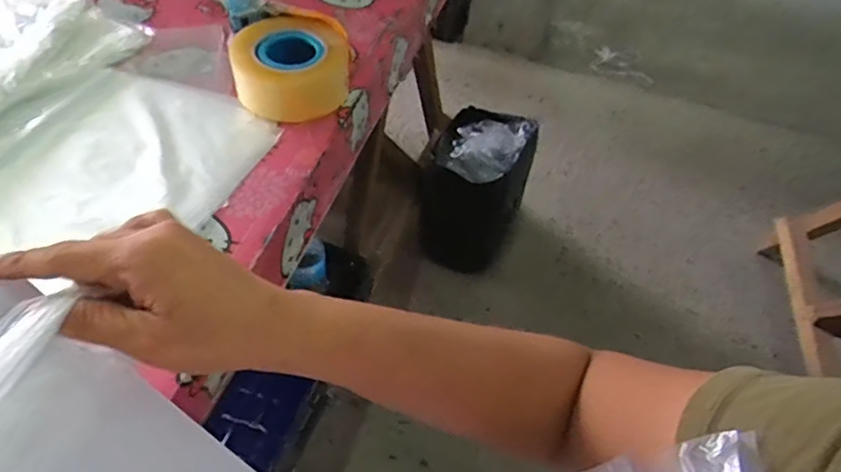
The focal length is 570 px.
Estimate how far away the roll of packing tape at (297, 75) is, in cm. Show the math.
Endpoints: (228, 57), (351, 57)
True size: about 13.7 cm
Size in the image = 351 - 228 = 123 px
Distance from the camera = focal length * true size / size in the image = 570 * 13.7 / 123 = 63.5 cm
